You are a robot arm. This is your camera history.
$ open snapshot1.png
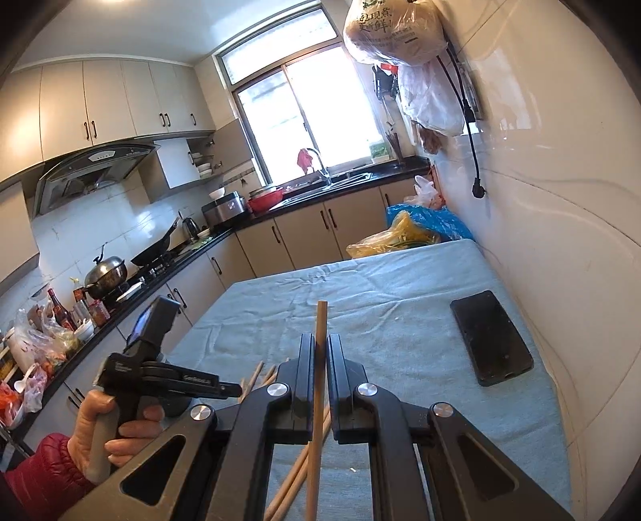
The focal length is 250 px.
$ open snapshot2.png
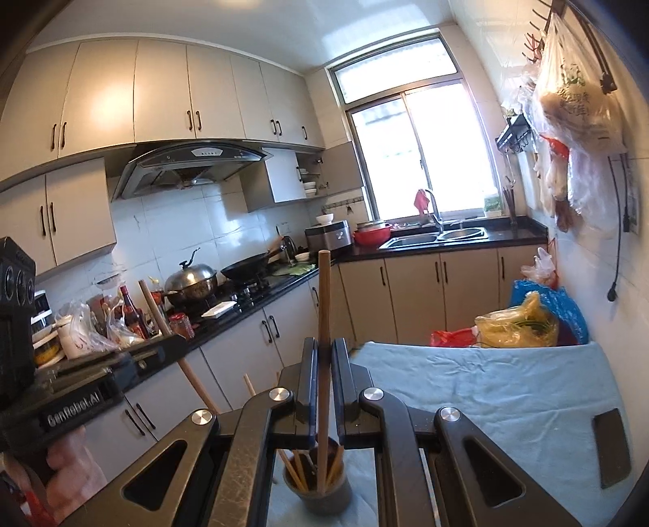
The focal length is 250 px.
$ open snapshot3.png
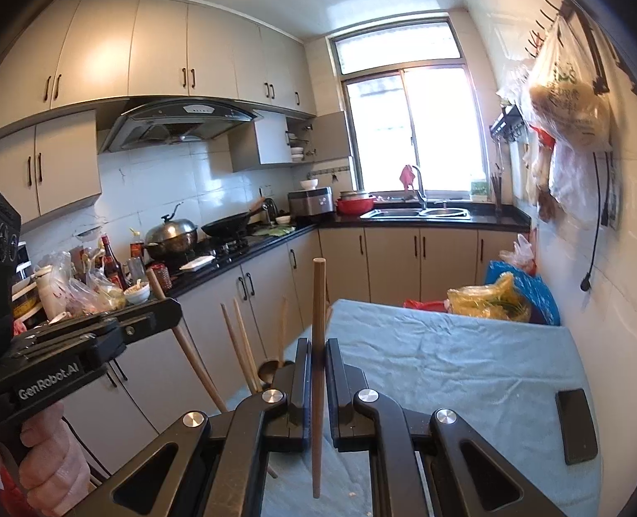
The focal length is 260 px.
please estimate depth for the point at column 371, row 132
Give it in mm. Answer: 2035 millimetres.
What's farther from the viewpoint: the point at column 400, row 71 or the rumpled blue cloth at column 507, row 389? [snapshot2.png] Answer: The point at column 400, row 71.
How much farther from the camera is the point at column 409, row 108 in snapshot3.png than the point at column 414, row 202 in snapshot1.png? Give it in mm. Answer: 573 millimetres.
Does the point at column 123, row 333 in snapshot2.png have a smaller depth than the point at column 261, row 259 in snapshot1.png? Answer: Yes.
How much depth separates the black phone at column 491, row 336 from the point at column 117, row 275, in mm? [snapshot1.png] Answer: 751 millimetres.
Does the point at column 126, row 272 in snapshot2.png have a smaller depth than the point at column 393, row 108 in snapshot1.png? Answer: Yes.
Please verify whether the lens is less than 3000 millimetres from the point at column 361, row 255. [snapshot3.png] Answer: Yes.
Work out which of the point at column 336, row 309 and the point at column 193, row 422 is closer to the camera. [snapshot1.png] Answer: The point at column 193, row 422.
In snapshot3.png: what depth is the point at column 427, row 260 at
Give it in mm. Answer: 1488 millimetres.
